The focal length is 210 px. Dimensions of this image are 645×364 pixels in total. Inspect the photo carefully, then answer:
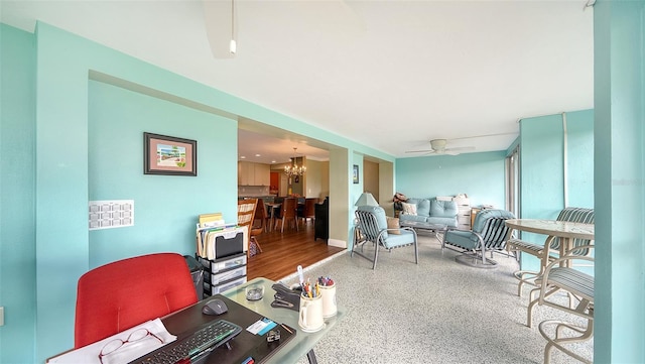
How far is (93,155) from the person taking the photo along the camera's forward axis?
1.59 m

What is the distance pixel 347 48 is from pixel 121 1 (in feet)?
4.28

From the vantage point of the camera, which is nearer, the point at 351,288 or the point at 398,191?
the point at 351,288

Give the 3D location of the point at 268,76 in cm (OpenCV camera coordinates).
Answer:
(-48, -94, 188)

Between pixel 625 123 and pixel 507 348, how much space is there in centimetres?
170

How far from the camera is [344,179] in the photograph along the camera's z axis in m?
4.30

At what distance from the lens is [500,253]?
3.72m

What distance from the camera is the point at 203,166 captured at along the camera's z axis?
7.34 ft

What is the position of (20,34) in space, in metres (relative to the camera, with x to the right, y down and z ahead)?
(-1.87, -0.91, 1.31)

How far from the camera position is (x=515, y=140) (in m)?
4.29

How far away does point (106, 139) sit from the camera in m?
1.64

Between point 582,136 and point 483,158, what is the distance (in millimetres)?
3249

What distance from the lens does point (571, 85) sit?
81.5 inches

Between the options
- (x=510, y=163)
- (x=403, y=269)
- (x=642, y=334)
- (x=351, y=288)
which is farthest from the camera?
(x=510, y=163)

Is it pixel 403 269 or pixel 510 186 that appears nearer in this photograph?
pixel 403 269

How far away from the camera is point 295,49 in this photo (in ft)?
4.99

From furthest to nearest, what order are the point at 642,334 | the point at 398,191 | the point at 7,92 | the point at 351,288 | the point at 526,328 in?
the point at 398,191 > the point at 351,288 > the point at 526,328 > the point at 7,92 > the point at 642,334

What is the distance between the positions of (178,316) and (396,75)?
7.21 ft

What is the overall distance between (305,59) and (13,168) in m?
1.98

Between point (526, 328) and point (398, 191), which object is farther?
point (398, 191)

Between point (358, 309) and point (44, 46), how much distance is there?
10.0 ft

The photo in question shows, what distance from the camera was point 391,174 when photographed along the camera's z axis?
684 cm

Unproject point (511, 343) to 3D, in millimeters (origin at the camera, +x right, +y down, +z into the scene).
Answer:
(1506, 1285, 1689)
